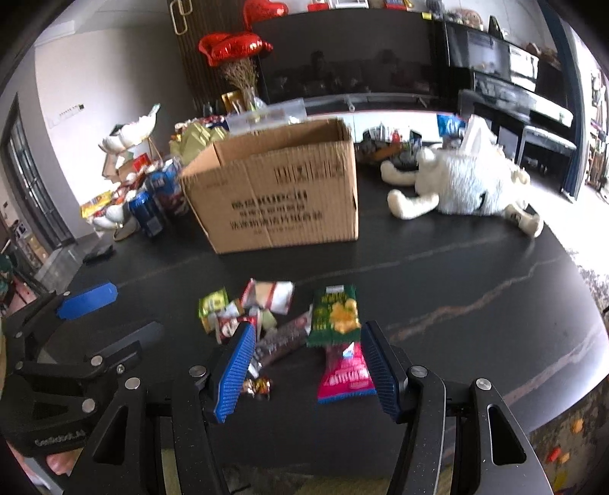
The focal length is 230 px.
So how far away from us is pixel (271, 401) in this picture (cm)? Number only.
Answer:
20.4
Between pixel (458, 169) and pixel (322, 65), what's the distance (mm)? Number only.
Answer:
1472
